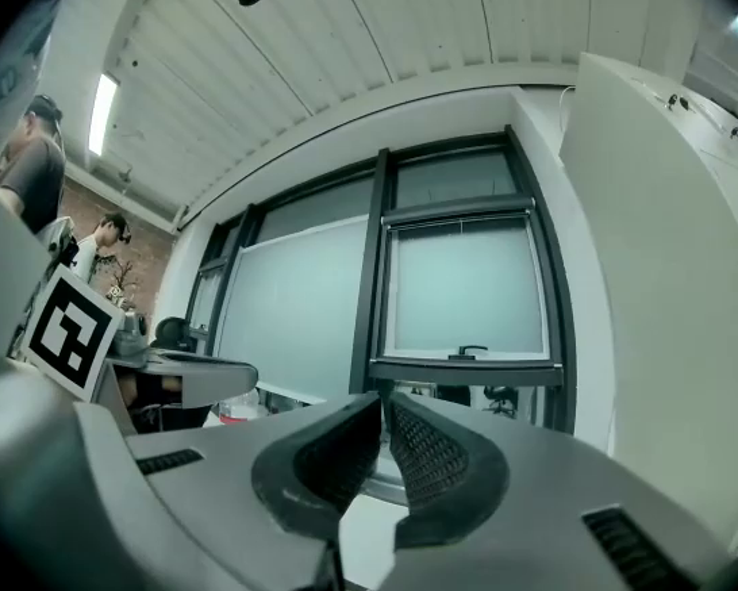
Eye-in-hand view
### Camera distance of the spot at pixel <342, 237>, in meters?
1.346 m or so.

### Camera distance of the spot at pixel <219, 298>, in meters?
1.756 m or so.

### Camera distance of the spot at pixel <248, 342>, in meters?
1.483 m or so.

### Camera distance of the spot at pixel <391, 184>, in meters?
1.319 m or so.

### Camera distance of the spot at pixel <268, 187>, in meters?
1.837 m or so.

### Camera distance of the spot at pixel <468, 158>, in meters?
1.202 m or so.

